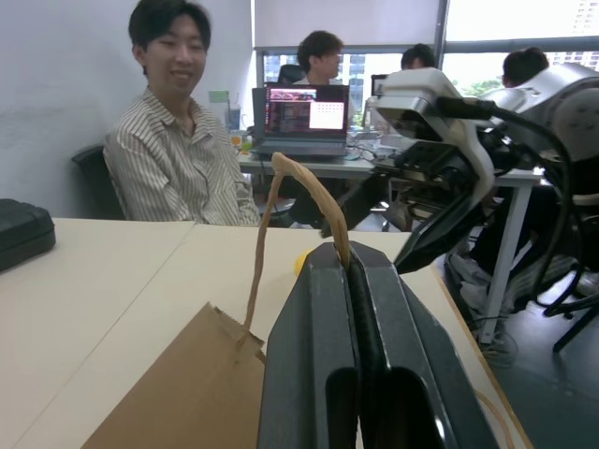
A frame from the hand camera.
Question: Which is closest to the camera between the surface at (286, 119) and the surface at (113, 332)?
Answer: The surface at (113, 332).

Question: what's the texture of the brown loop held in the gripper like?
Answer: twisted, like paper cord

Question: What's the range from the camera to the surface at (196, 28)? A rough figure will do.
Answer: 90 cm.

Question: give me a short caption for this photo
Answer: robot gripper holding a twisted paper handle in an office

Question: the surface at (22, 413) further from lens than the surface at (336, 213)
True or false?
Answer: True.

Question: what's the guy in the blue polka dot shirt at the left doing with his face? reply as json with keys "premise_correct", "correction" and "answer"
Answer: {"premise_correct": false, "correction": "his shirt is light-coloured with stripes, not blue with polka dots", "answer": "he's smiling"}

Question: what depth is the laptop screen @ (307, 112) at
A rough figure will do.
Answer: 136 cm.

